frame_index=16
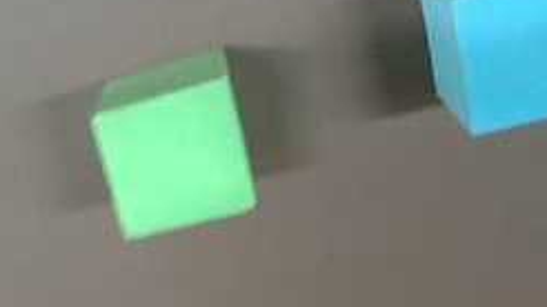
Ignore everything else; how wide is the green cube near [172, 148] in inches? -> 2.5
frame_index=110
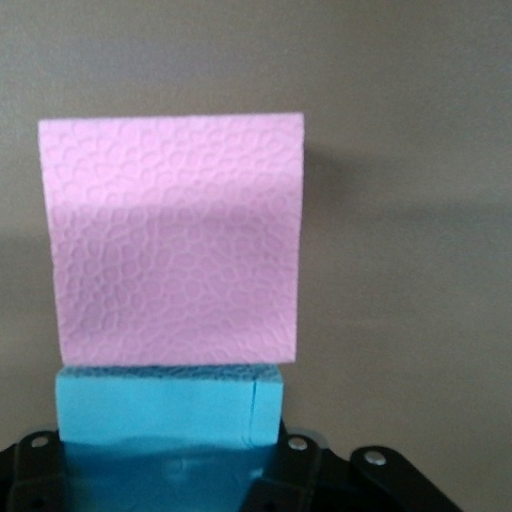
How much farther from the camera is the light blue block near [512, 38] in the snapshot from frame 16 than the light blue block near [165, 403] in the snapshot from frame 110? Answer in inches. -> 10.0
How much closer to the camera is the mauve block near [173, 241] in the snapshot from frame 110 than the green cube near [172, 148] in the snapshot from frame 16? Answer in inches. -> 10.7
